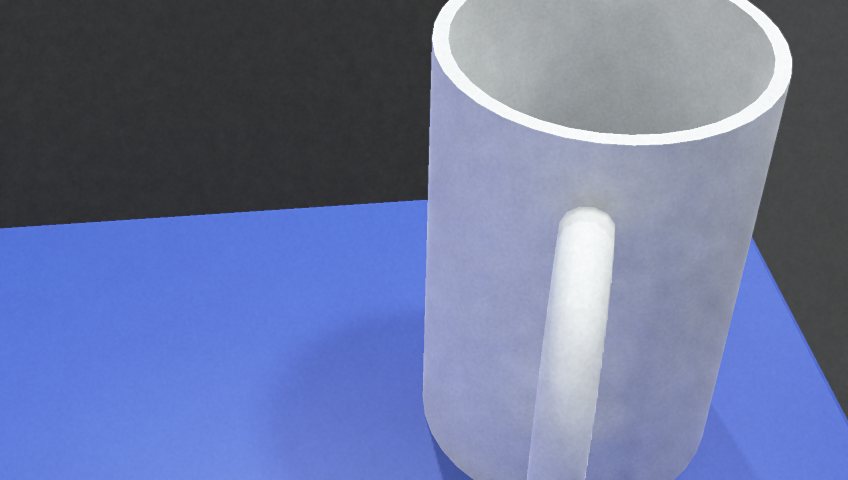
Give me the depth of the spot at pixel [257, 43]. Report lengths in centimeters. Just the number. 53.8
Distance of the spot at pixel [532, 267] relative to the spot at pixel [603, 277], in centimeters? Just the number. 2.7
How far back from the lens is the spot at pixel [603, 277], in centimeters? Just the number. 20.2
Tell me how far into the scene the spot at pixel [532, 267] sits, measured from the camera. Report lengths in centimeters. Just the number. 22.8
Length of the straight line joining the spot at pixel [527, 430] and the spot at pixel [257, 43], in centimeters? Just the number. 32.3
Along the viewing direction, how far away is the spot at pixel [437, 95], in centimeters? Just the number. 22.9
I'd like to know which is nearer the camera: the spot at pixel [513, 270] or the spot at pixel [841, 43]. spot at pixel [513, 270]
Q: distance between the spot at pixel [437, 95] and the spot at pixel [841, 43], in centimeters? Just the number. 174.6
